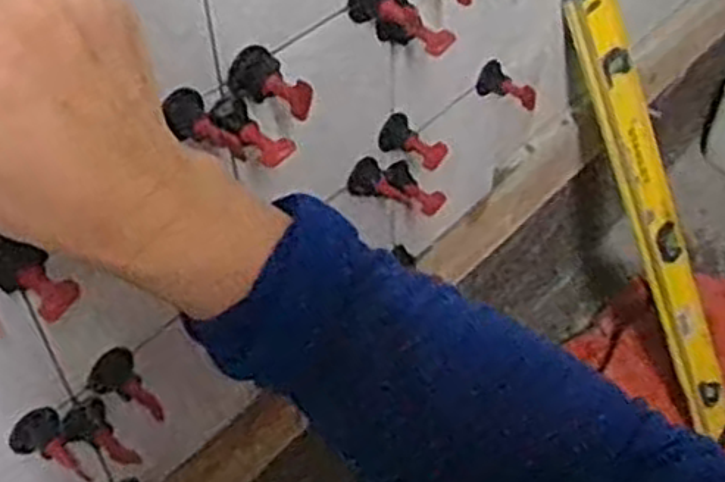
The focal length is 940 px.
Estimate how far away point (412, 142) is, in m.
0.69
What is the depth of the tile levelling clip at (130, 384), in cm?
57.6
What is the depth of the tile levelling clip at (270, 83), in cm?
54.3
